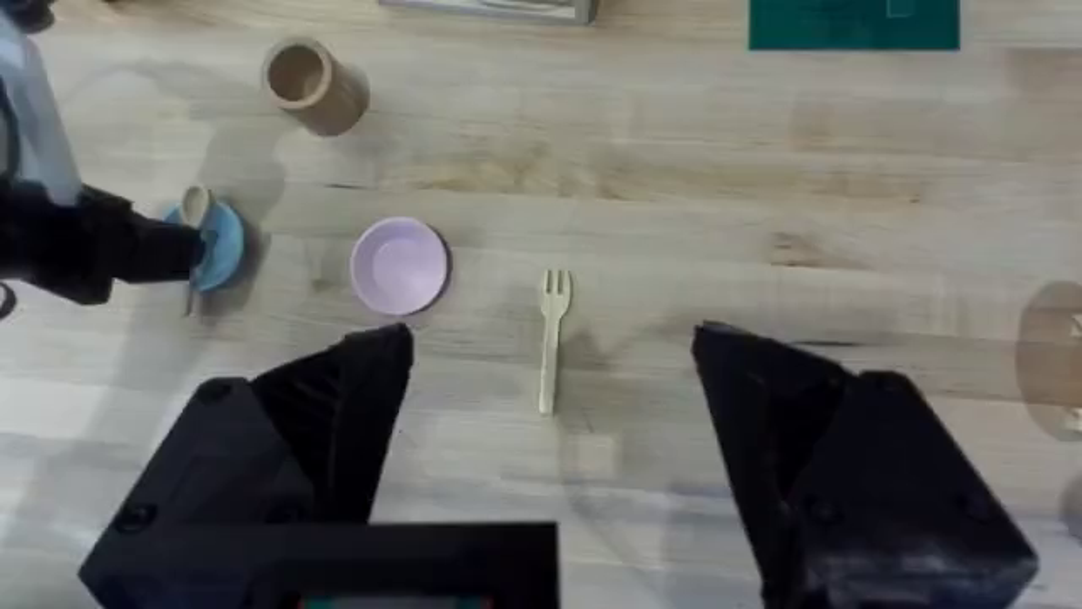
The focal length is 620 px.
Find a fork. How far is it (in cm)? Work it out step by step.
Position in the image: (550, 340)
Opposite edges: (555, 400), (557, 270)
Size in the image = √((557 − 555)² + (400 − 270)²) = 130 px
Real size ≈ 10.3 cm
Distance from the camera = focal length × real size / size in the image = 620 × 10.3 / 130 = 49.1 cm
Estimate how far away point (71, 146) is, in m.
0.543
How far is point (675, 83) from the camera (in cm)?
50.2
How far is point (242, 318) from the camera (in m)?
0.514
